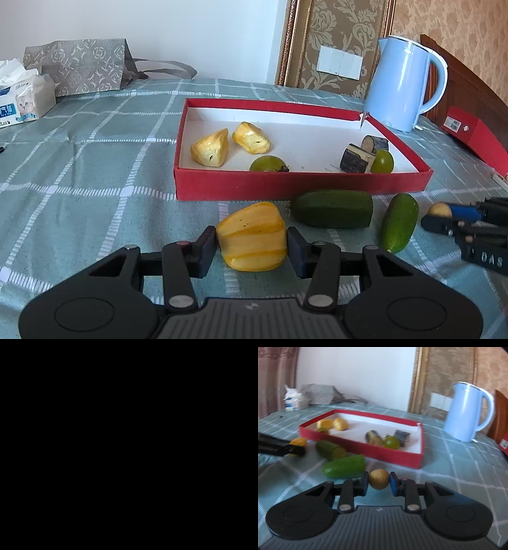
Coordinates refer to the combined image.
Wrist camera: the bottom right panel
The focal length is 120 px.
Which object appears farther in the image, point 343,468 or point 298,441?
point 298,441

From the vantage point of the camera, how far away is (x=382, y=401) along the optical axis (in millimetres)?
820

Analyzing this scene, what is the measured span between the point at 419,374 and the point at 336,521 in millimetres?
755

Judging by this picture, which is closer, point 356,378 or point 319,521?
point 319,521

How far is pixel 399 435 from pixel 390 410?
409 mm

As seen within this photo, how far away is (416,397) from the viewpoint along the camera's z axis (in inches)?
25.55

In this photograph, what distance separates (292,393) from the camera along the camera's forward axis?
492 millimetres

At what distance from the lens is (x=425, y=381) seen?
59.2cm

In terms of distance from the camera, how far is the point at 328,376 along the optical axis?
837mm

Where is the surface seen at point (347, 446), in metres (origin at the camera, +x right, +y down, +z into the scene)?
(-0.066, 0.001, 0.234)

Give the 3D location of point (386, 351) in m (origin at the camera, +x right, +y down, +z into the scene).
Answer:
(0.053, -0.679, 0.633)

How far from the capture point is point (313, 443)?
261 millimetres

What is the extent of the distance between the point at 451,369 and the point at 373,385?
0.567 meters

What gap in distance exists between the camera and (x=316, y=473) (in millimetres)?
179

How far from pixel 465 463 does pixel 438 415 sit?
50.5 centimetres

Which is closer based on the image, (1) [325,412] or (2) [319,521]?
(2) [319,521]

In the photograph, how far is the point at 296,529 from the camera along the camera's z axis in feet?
0.105
